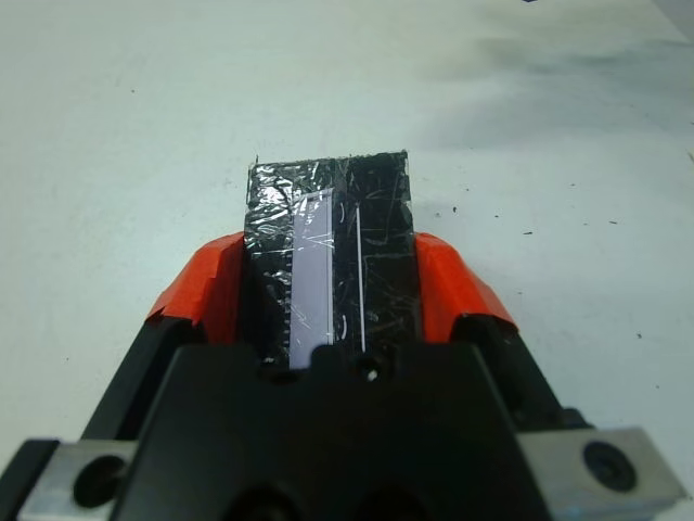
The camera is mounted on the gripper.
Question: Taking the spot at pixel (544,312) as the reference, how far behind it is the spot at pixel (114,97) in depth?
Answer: 0.080m

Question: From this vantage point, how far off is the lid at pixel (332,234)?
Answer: 0.110m

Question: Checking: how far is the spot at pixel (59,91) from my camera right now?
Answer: 0.206m

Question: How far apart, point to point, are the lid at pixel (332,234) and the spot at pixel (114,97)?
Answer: 0.182m

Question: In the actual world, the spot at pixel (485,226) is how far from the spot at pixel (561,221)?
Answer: 0.030m

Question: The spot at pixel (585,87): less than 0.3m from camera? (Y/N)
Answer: Y

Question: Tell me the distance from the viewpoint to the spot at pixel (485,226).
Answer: 0.135m

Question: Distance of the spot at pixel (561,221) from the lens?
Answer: 0.133m

